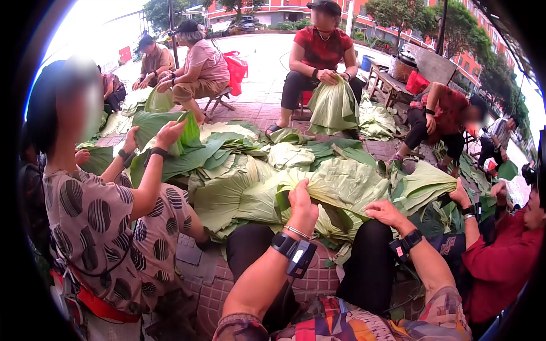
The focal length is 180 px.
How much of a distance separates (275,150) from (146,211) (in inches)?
29.85

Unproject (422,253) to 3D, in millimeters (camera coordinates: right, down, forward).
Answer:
(320, 195, 277)

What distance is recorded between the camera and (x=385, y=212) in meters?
0.392

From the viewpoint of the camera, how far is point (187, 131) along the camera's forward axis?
63.8 centimetres

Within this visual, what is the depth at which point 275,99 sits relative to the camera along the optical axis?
1.694 metres

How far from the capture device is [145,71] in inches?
45.65

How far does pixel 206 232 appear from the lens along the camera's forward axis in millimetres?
660

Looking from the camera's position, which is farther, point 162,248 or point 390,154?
point 390,154

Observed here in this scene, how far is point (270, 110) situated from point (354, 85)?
79.9 centimetres

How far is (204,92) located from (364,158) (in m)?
1.224

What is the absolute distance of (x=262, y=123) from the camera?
136.9 centimetres

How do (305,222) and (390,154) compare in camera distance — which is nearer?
(305,222)

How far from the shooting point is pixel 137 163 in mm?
482

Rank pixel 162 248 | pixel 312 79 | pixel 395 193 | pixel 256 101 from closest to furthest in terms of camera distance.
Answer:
pixel 162 248 < pixel 395 193 < pixel 312 79 < pixel 256 101

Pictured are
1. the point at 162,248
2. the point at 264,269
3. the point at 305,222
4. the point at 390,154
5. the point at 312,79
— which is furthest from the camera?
the point at 390,154

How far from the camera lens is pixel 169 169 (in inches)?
22.70

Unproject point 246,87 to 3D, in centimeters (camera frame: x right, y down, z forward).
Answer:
(-46.6, -98.3, 188.0)

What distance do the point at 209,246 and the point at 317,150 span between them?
0.784 m

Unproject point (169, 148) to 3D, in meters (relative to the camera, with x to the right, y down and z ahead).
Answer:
(-0.430, -0.077, 0.543)

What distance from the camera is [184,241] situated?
72.2 cm

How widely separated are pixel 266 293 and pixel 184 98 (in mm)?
1278

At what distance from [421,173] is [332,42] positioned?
0.969m
